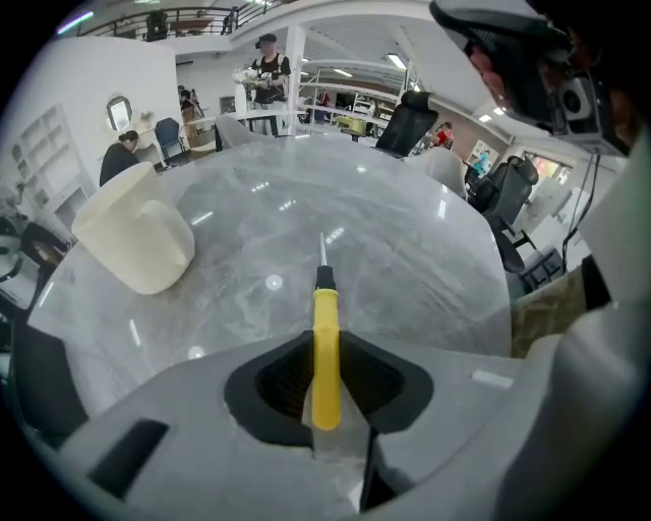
Query: Say the depth of the spot at pixel [227, 211]. (Unit: m)
Result: ~0.183 meters.
Query: closer one? the spot at pixel [440, 238] / the spot at pixel [213, 210]
Result: The spot at pixel [213, 210].
Query: Give me the difference in range between the spot at pixel [375, 268] and the spot at pixel [311, 314], the first being farther. (Unit: m)
Result: ~0.040 meters.
Query: Calculate the distance from the spot at pixel [407, 330] to the spot at pixel [311, 314]. (Unit: m)
Result: ~0.093 meters.
